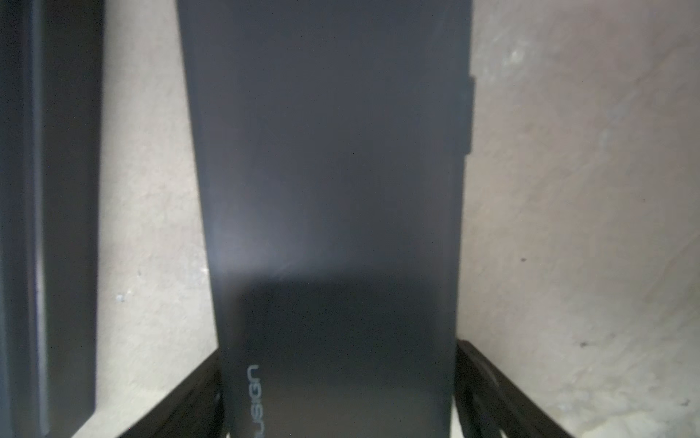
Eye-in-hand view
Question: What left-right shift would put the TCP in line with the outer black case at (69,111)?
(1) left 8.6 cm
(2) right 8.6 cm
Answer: (1)

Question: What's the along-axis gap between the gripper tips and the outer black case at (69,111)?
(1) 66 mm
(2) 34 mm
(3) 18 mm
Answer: (3)

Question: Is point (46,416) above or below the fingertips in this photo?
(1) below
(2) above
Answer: (1)

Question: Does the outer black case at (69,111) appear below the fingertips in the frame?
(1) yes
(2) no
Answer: (2)

